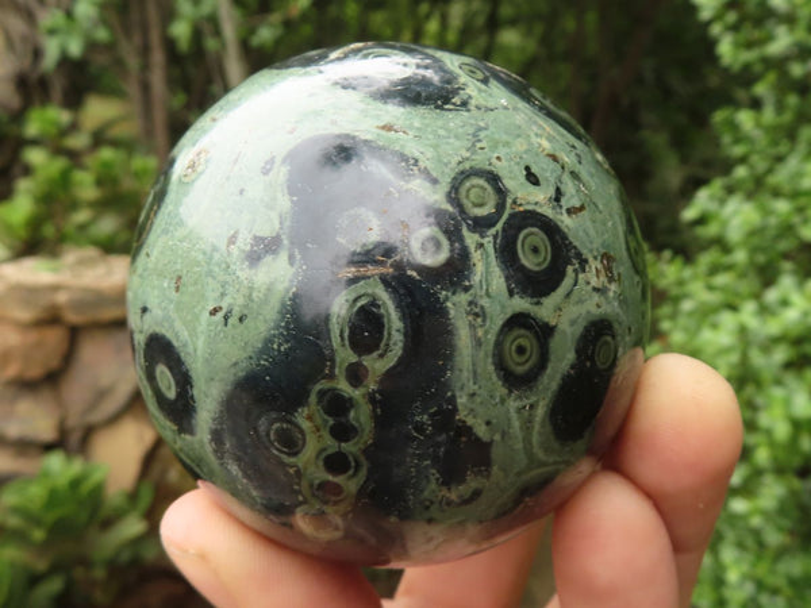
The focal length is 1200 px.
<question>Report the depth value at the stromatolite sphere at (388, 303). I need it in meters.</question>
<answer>0.137 meters</answer>
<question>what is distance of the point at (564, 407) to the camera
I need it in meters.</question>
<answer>0.145 meters</answer>
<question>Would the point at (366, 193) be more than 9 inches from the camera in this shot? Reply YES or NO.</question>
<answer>NO</answer>
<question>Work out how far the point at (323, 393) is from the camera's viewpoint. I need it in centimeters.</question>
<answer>13.9 centimeters</answer>
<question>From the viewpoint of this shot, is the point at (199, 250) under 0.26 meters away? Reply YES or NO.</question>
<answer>YES</answer>
